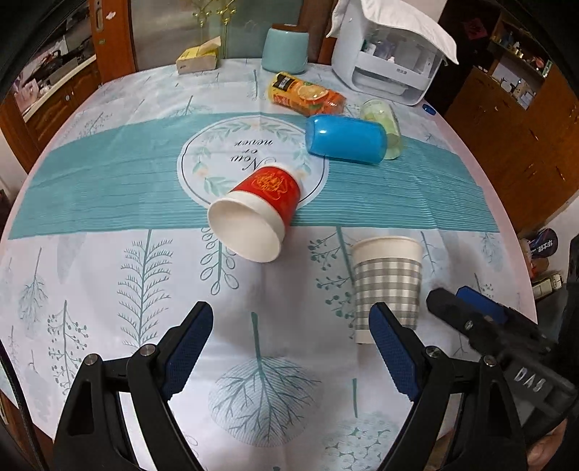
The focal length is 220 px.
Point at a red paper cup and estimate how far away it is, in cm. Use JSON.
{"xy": [250, 220], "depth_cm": 17.8}
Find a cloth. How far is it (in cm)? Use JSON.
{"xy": [109, 249], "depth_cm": 18.9}
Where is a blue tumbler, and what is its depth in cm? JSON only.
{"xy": [340, 138], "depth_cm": 25.4}
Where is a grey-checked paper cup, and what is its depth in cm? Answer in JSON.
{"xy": [387, 263], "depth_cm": 16.2}
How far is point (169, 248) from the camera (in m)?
0.20
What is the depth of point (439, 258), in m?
0.25
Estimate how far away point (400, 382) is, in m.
0.07
